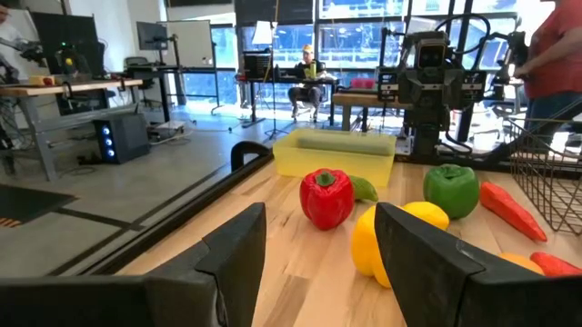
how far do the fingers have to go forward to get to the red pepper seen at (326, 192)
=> Approximately 28.1 centimeters
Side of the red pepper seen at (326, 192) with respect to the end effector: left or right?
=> Right
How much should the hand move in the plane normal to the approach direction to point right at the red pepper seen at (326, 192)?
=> Right 3.4 centimeters; down 12.0 centimeters
